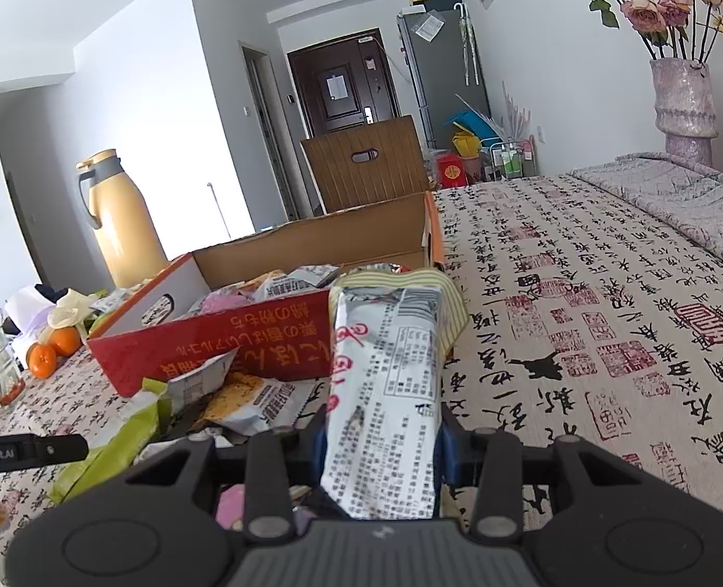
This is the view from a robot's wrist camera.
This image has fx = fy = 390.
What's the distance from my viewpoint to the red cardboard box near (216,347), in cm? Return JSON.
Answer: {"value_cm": 27.2}
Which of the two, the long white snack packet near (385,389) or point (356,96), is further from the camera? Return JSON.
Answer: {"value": "point (356,96)"}
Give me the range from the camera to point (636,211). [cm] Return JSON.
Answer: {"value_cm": 42.1}
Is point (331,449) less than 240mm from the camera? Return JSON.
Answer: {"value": true}
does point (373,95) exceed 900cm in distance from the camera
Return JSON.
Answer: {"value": false}
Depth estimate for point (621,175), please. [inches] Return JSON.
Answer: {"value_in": 22.2}
